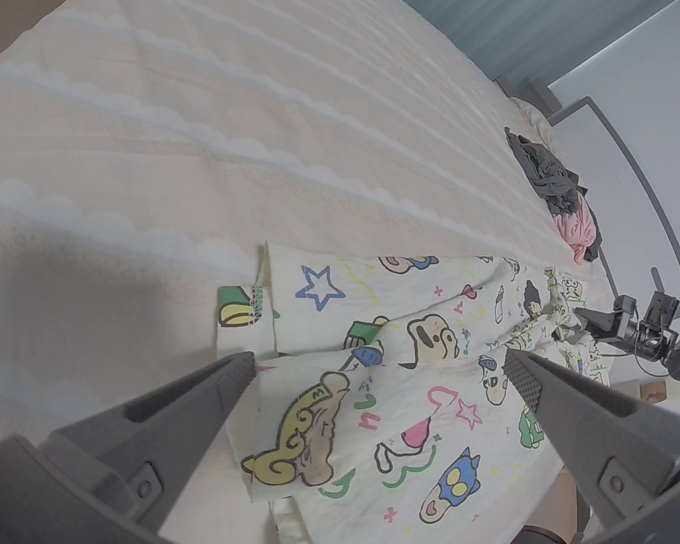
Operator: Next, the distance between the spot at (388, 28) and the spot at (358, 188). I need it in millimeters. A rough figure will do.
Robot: 492 millimeters
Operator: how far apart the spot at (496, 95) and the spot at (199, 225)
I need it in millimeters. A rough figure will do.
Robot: 1249 millimeters
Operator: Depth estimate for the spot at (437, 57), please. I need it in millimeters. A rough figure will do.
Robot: 523 millimeters
